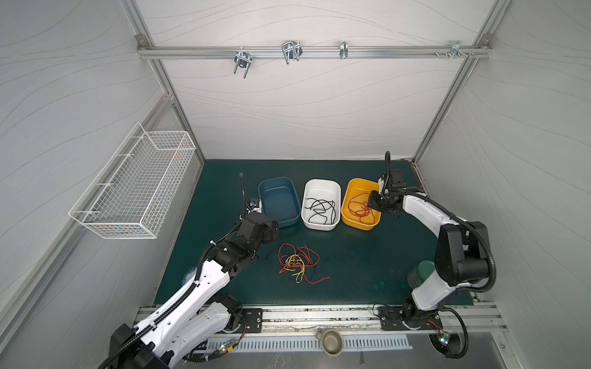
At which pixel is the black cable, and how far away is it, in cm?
(319, 207), 104.2 cm
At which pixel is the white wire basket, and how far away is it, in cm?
(134, 193), 69.7 cm
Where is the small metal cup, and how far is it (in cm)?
(332, 342), 70.4 cm
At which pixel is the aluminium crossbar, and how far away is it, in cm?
(303, 51), 79.3 cm
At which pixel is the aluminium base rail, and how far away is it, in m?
(395, 319), 0.747 m
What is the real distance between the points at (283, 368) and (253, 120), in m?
0.956
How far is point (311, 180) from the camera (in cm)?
105.8
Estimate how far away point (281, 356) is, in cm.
69.0
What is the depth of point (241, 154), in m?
1.236
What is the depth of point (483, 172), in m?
0.823
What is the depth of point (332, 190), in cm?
107.5
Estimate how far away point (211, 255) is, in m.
0.533
